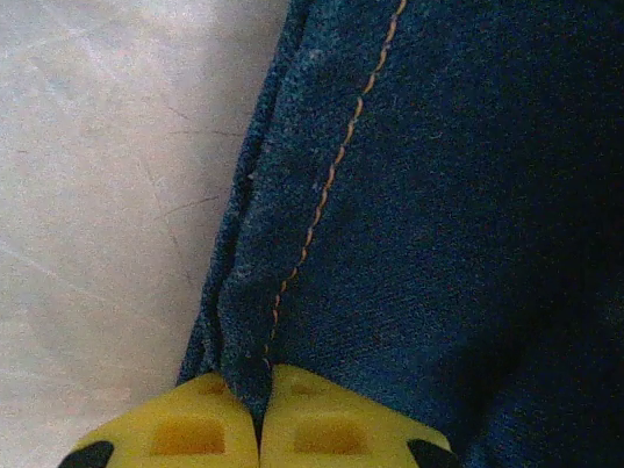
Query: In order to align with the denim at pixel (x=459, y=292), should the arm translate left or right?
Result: Right.
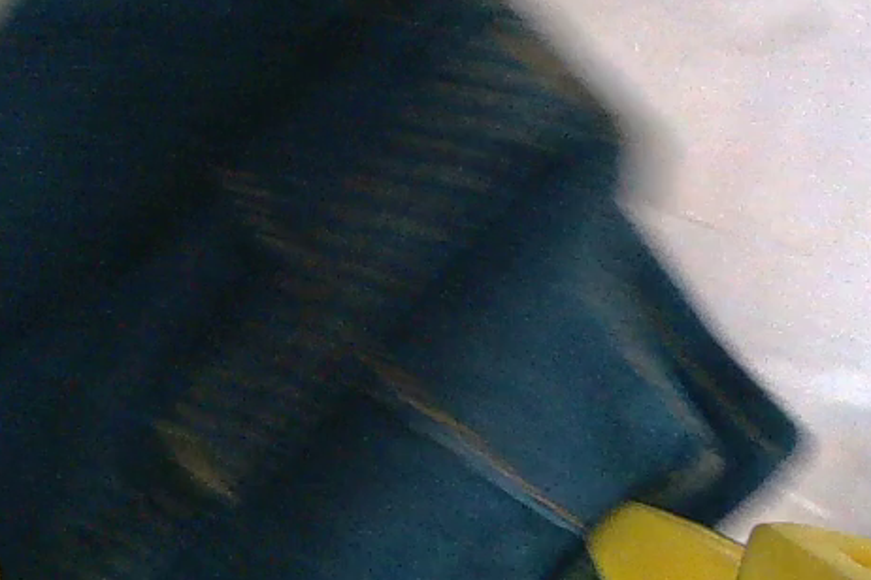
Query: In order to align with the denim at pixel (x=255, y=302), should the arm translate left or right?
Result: Left.
